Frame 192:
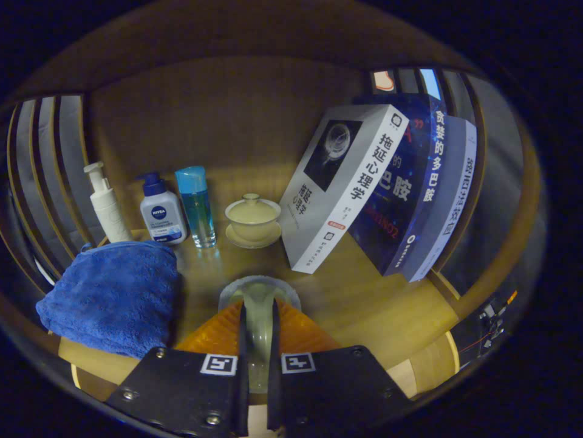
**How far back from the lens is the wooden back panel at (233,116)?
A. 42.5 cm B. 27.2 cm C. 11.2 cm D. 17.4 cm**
B

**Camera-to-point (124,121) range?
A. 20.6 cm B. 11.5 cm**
A

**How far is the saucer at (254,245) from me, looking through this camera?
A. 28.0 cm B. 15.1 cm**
A

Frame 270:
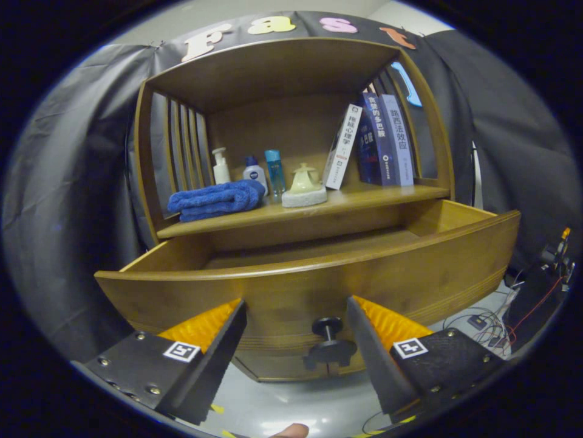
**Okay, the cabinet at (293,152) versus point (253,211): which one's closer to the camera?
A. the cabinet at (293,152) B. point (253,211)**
B

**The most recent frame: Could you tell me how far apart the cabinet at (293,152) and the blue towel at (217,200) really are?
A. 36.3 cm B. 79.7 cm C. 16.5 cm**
A

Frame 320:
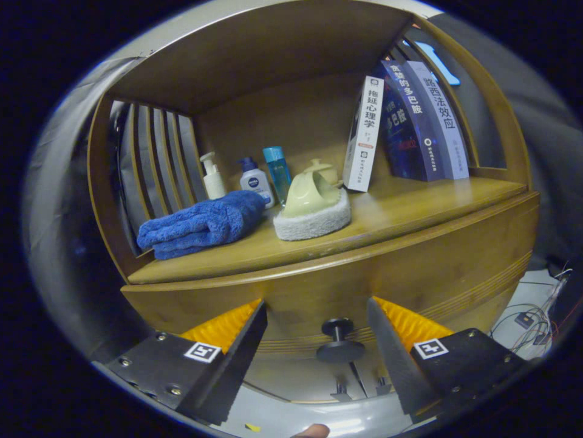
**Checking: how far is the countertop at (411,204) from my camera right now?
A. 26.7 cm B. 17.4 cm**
B

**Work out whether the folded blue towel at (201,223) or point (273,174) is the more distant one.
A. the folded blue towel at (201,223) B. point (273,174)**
B

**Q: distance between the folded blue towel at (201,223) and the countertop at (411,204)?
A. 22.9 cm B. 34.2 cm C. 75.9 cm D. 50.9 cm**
A

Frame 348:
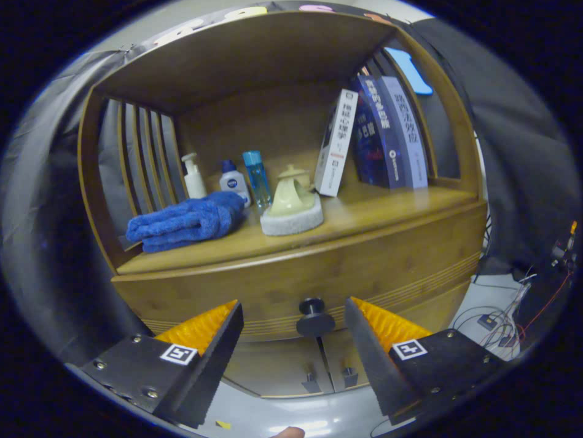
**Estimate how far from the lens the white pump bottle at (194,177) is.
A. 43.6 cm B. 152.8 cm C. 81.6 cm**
A

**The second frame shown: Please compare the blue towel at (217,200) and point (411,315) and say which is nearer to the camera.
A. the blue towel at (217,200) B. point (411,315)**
B

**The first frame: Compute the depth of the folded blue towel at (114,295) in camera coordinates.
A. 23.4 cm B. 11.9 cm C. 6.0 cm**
B

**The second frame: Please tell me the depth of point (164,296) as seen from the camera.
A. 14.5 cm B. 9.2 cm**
A

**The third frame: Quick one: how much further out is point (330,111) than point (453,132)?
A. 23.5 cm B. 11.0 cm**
A

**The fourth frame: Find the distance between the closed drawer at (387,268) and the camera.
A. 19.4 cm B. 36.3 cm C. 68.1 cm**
A

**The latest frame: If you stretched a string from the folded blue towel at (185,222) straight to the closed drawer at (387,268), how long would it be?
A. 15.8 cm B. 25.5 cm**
B

